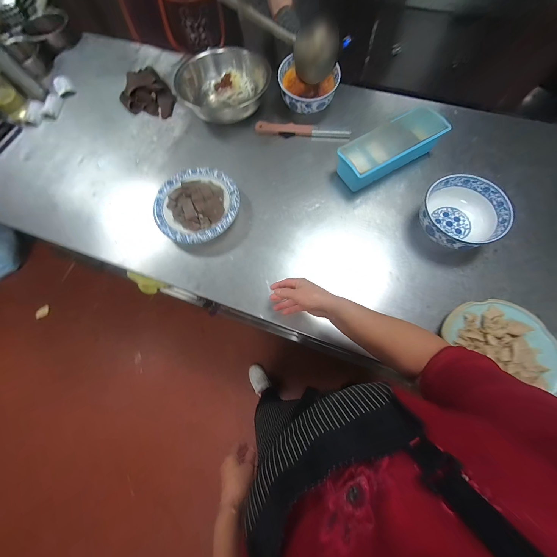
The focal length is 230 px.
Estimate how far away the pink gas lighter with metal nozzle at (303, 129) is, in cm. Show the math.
Edge pixels: (255, 127), (351, 133)
Real size: about 28.3 cm
Apparent size = sqrt((351 - 255)^2 + (133 - 127)^2) = 96 px
Depth = focal length * real size / apparent size = 230 * 28.3 / 96 = 67.8 cm
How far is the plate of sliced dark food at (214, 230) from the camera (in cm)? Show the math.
Edge pixels: (153, 206), (239, 206)
Real size: about 22.3 cm
Apparent size = 239 - 153 = 86 px
Depth = focal length * real size / apparent size = 230 * 22.3 / 86 = 59.6 cm
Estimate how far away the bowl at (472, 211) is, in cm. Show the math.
Edge pixels: (419, 211), (513, 211)
Real size: about 21.7 cm
Apparent size = 513 - 419 = 94 px
Depth = focal length * real size / apparent size = 230 * 21.7 / 94 = 53.1 cm
